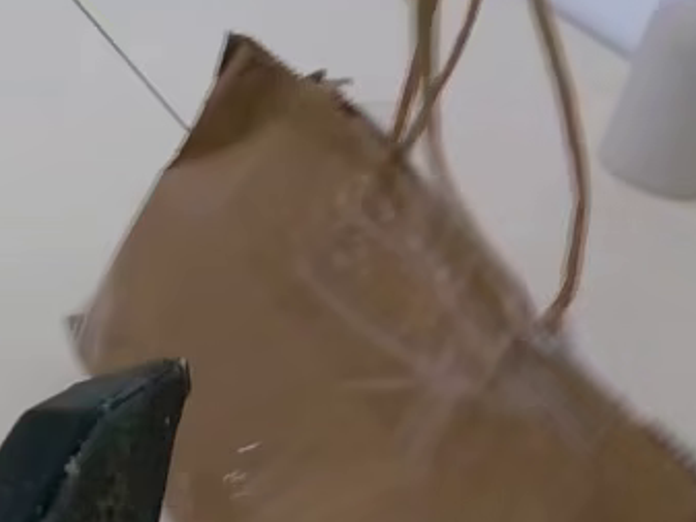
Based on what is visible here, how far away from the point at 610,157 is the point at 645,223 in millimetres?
65

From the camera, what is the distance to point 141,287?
0.906ft

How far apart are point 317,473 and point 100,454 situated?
0.510 feet

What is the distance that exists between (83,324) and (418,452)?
142mm

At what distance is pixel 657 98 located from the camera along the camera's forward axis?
50.8cm

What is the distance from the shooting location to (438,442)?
20.4 centimetres

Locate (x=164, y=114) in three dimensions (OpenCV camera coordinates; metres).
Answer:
(-0.104, -0.083, 0.474)

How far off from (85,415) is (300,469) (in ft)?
0.516

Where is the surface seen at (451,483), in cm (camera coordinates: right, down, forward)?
(2.6, 5.6, 19.9)

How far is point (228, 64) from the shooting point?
0.267 meters

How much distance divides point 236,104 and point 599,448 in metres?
0.158

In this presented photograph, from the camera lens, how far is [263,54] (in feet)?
0.867

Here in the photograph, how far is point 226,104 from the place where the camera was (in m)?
0.267

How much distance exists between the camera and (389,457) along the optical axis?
0.212 meters

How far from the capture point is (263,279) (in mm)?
251

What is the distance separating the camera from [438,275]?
0.216 metres

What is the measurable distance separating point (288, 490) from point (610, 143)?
0.393m

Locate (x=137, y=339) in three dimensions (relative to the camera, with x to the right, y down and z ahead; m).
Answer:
(-0.070, 0.027, 0.274)
